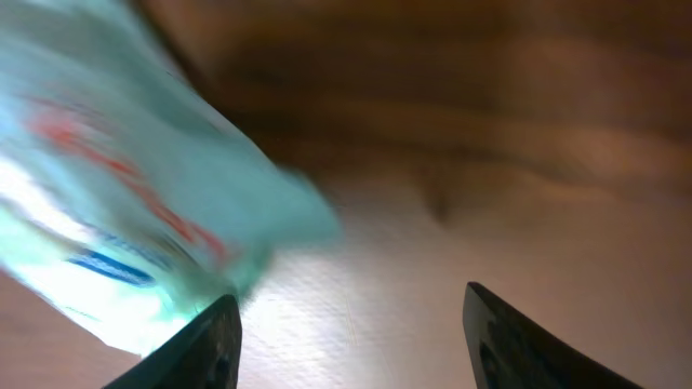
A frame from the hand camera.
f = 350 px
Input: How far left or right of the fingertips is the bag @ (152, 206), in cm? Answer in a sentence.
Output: Measured left/right from the fingertips, the bag @ (152, 206) sits 5.4 cm to the left.
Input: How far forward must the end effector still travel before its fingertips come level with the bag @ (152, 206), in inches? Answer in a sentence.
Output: For the fingertips to be even with the bag @ (152, 206), the arm must advance 0.6 in.
